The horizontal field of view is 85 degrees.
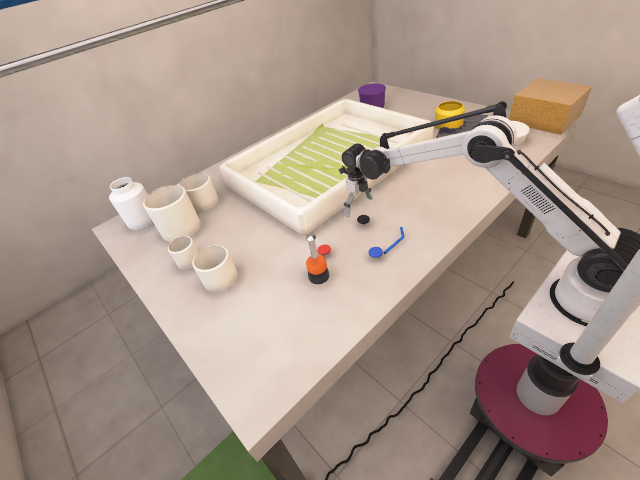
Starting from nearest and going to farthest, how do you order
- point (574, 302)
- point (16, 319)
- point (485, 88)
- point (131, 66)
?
1. point (574, 302)
2. point (131, 66)
3. point (16, 319)
4. point (485, 88)

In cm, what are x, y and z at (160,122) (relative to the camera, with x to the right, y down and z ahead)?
(-115.7, -85.2, 253.8)

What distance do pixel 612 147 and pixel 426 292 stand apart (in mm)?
1855

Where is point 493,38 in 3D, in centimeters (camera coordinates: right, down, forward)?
(137.7, -159.9, 277.7)

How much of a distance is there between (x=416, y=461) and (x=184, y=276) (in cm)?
129.9

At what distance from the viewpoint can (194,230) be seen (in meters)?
1.65

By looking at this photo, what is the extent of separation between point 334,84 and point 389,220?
2.47 meters

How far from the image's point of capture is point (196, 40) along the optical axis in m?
2.46

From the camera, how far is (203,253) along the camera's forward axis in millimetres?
1390

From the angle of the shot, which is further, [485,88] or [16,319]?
[485,88]

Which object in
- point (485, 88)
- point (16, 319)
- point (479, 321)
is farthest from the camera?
point (485, 88)

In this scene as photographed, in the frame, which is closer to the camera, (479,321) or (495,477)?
(495,477)

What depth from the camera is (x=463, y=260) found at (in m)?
2.35

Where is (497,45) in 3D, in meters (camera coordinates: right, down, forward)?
(1.412, -1.547, 2.783)

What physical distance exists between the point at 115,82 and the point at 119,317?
1.55m

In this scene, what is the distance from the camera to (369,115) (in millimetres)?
2145

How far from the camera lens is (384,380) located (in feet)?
6.02

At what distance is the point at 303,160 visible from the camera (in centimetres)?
193.2

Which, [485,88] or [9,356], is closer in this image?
[9,356]

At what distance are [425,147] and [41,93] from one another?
2218mm

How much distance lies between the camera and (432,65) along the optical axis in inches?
128.94

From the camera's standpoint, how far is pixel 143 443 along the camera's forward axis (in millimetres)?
1770

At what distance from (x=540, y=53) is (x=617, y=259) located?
8.094 ft
